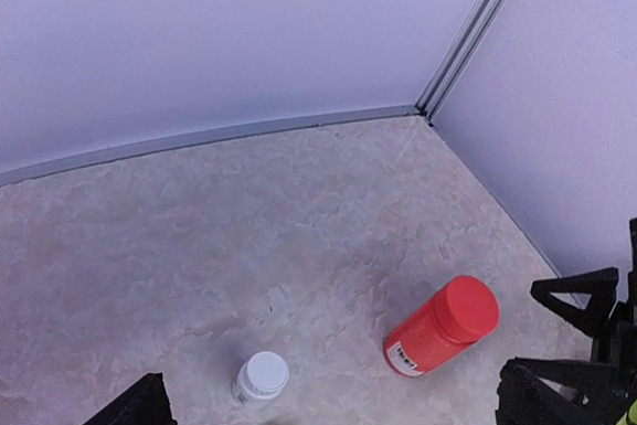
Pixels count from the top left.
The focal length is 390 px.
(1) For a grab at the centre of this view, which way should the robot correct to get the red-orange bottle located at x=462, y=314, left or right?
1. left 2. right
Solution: 2
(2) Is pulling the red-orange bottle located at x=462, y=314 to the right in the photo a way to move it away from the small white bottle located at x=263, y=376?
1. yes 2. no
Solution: 1
